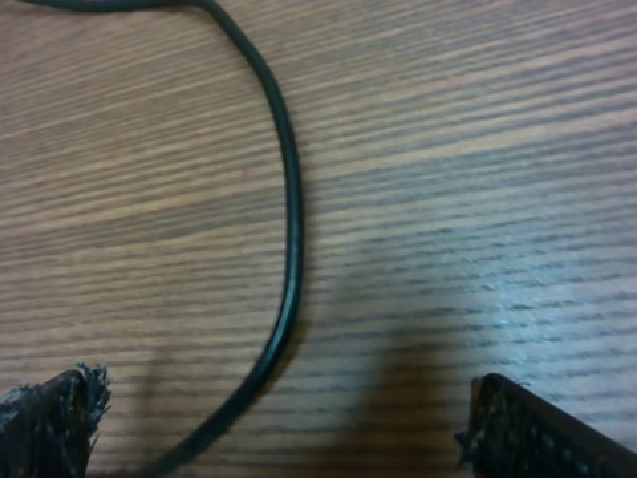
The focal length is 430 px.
**Is the camera closer to the point at x=429, y=130 than to the point at x=140, y=39? Write 1 for yes and 0 for no.**
1

**Is the camera closer to the point at x=358, y=417 than to the point at x=431, y=37? Write 1 for yes and 0 for no.**
1

**What depth would a depth sensor at the camera report for the point at x=429, y=90, in centimeters? A rough figure will do. Tell me briefly.**
It's 13 centimetres away.

